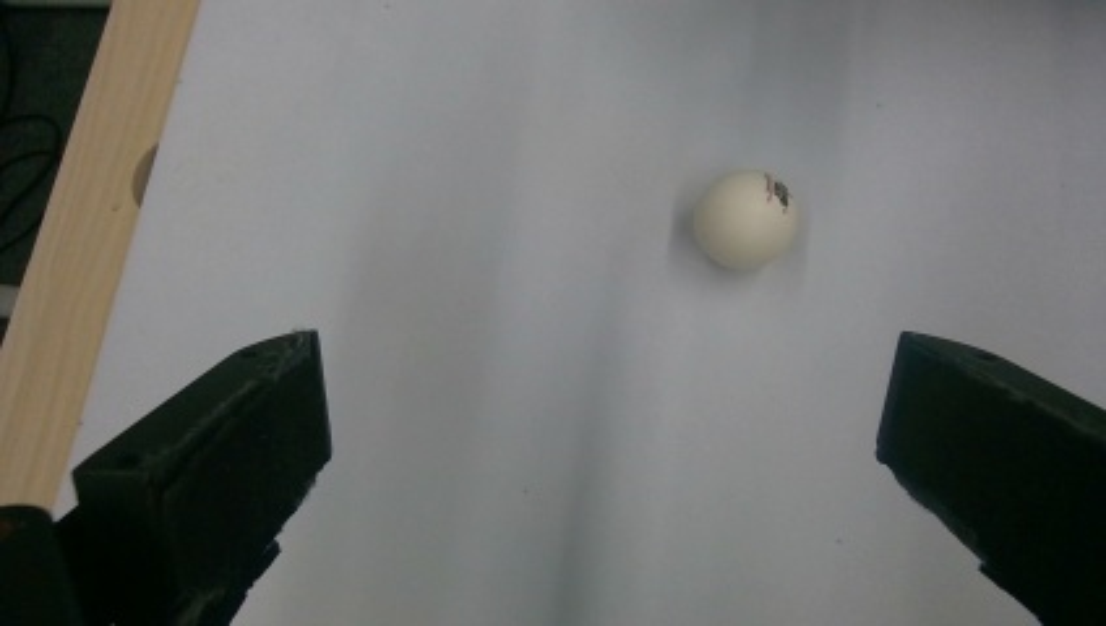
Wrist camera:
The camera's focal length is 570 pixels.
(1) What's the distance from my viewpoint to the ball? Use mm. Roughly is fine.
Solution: 218 mm
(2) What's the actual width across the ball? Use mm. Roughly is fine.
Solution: 40 mm
